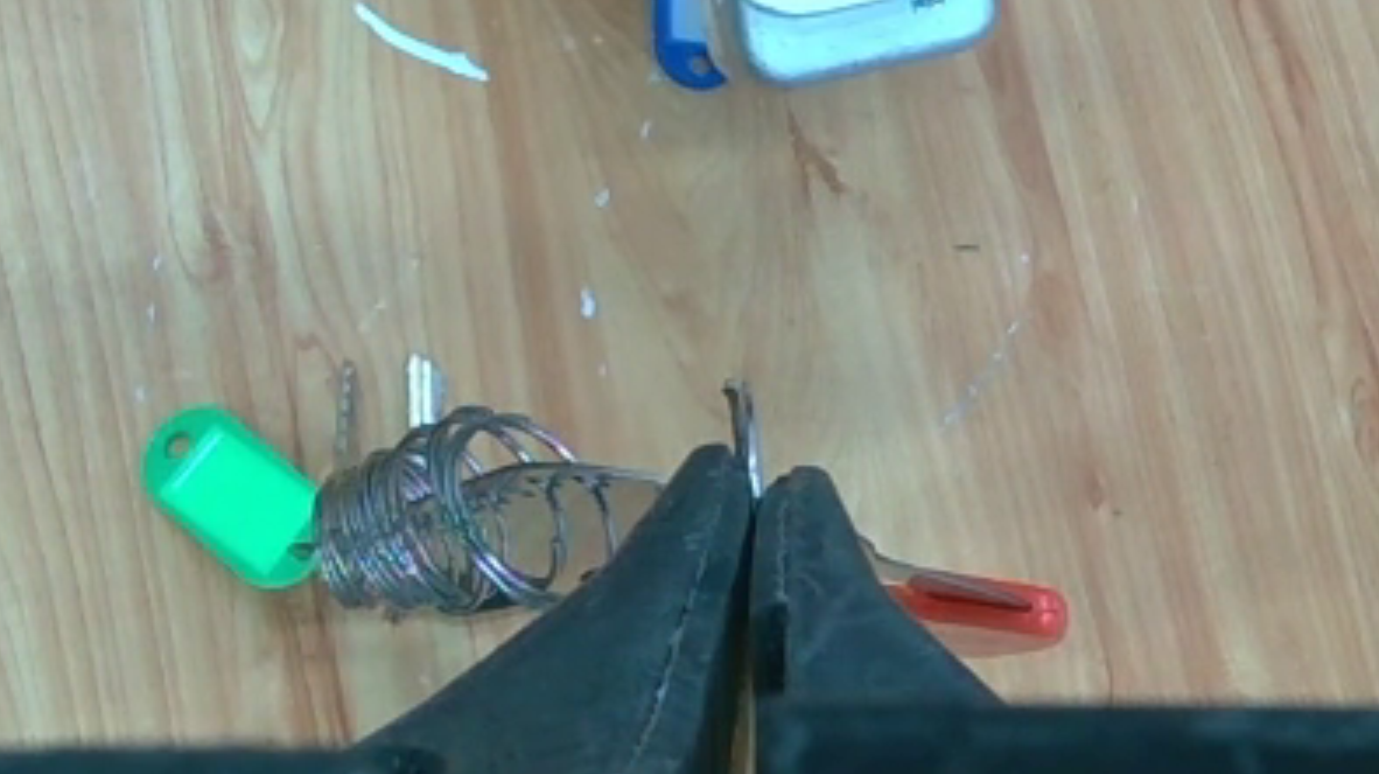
The picture puts the green tag at a depth of 29 centimeters.
The physical length of the green tag comes to roughly 4 centimeters.
Side to side, the width of the green tag is about 2 centimeters.
